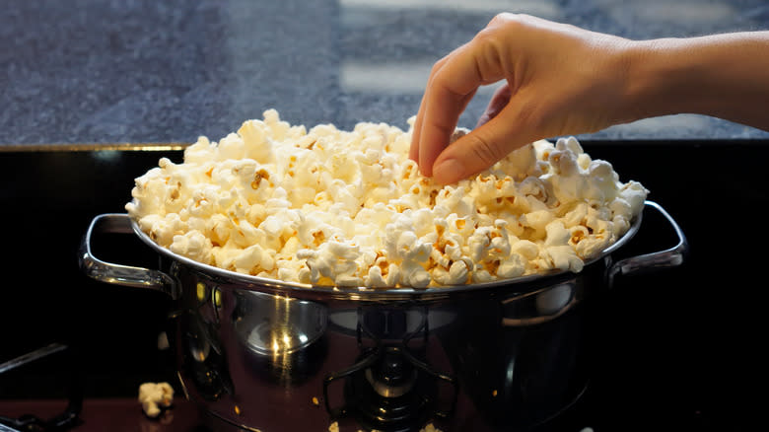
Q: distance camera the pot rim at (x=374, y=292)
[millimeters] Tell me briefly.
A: Roughly 437 mm.
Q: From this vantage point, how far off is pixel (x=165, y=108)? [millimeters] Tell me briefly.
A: Somewhere near 701 mm.
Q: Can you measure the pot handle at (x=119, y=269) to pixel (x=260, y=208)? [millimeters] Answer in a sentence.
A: They're about 83 mm apart.
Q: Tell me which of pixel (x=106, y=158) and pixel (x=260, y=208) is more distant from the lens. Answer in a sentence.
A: The farther one is pixel (x=106, y=158).
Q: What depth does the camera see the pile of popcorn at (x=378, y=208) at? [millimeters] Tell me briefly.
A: 483 mm or so.
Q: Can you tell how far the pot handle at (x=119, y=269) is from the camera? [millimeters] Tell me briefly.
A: 504 mm.
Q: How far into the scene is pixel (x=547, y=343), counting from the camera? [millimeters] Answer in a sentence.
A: Its depth is about 482 mm.
